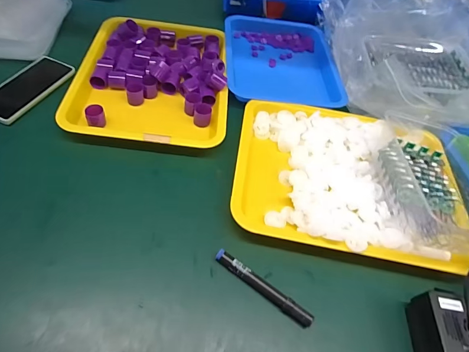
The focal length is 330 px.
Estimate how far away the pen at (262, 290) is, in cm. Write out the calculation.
Edge pixels: (216, 254), (312, 324)
True size across the line of sight ≈ 14.2 cm
Size in the image = √((312 − 216)² + (324 − 254)²) = 119 px
Depth = focal length × true size / size in the image = 330 × 14.2 / 119 = 39.4 cm
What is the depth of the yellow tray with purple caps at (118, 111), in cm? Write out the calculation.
Edge pixels: (56, 110), (227, 109)
True size across the line of sight ≈ 30.6 cm
Size in the image = √((227 − 56)² + (110 − 109)²) = 171 px
Depth = focal length × true size / size in the image = 330 × 30.6 / 171 = 59.1 cm
